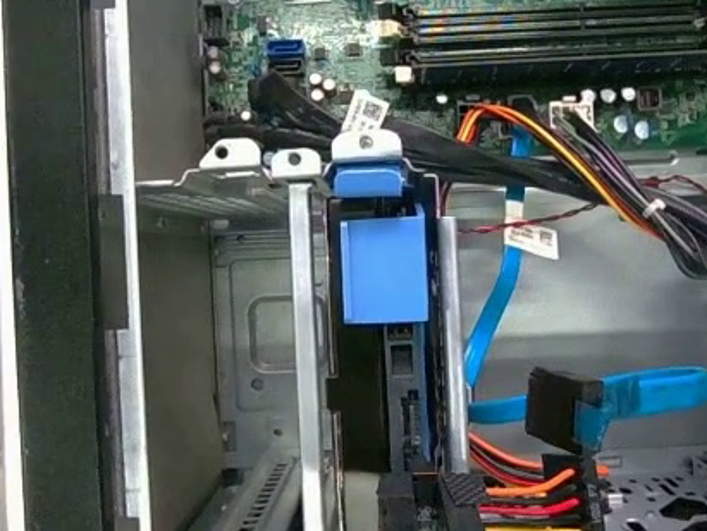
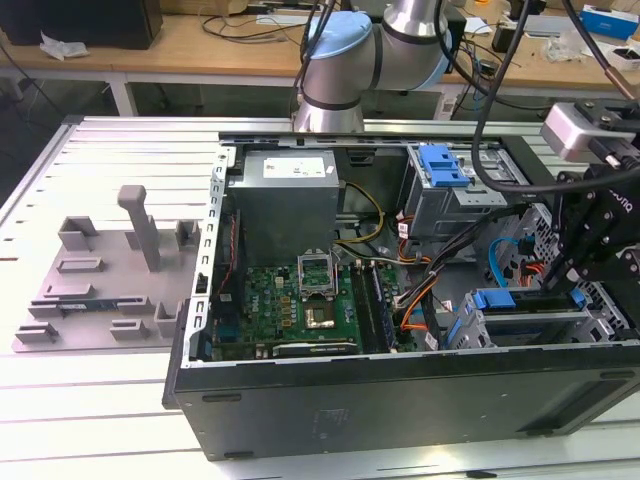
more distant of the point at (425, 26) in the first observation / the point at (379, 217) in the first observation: the point at (425, 26) in the first observation
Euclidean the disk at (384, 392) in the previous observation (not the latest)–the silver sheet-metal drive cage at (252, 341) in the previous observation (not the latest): 162mm
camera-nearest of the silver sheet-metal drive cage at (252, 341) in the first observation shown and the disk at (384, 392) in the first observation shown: the disk
